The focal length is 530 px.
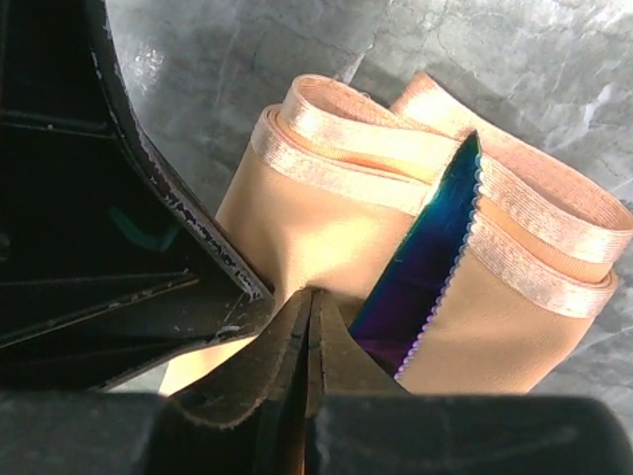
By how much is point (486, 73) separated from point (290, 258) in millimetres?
67

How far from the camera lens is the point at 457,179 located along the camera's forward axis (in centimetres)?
11.9

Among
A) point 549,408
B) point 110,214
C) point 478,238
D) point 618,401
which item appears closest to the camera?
point 549,408

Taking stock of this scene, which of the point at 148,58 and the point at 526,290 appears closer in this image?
the point at 526,290

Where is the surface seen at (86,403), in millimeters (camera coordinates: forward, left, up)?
(34, 15, -11)

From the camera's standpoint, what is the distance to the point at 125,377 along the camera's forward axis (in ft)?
0.40

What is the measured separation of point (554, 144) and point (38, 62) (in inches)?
4.21

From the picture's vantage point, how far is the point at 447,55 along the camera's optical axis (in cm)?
12.4

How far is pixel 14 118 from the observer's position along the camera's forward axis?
77 mm

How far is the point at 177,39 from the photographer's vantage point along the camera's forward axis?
0.471ft

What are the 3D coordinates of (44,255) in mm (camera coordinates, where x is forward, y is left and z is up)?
(97, 49, -3)

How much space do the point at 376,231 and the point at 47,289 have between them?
7.3 cm

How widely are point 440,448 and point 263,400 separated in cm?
4.8

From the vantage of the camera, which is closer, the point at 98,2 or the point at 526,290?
the point at 98,2

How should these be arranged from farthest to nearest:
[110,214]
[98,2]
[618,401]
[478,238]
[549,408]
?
[618,401]
[478,238]
[110,214]
[98,2]
[549,408]

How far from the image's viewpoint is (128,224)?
0.10 meters

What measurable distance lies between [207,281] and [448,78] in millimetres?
76

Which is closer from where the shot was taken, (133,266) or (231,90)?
(133,266)

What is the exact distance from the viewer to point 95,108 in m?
0.08

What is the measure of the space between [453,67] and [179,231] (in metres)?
0.07

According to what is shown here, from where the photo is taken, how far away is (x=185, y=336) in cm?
13.6

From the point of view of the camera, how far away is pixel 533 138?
12.4 cm

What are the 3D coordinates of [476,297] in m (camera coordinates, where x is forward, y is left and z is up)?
(0.124, -0.038, -0.014)
